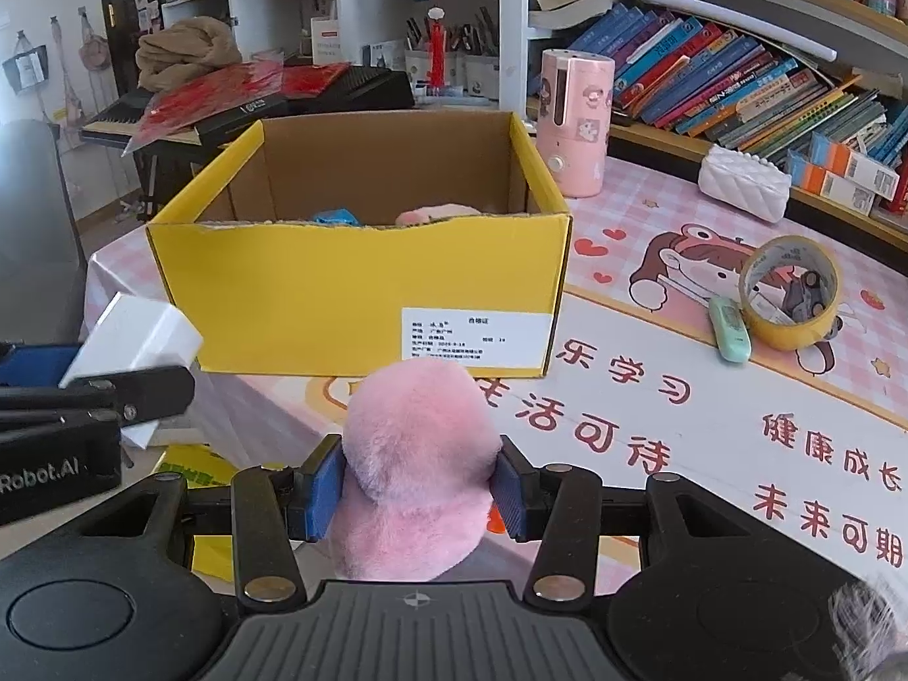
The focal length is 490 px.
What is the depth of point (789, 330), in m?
0.289
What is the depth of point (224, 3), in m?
1.184
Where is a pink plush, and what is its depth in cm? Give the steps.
Pixel: (415, 471)
Opposite edges: (347, 462), (489, 482)
Size in the image = sqrt((489 - 347)^2 + (482 - 462)^2) = 143 px
Actual size ≈ 3.6 cm
Depth = focal length * actual size / size in the image = 490 * 3.6 / 143 = 12.3 cm
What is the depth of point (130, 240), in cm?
50.0
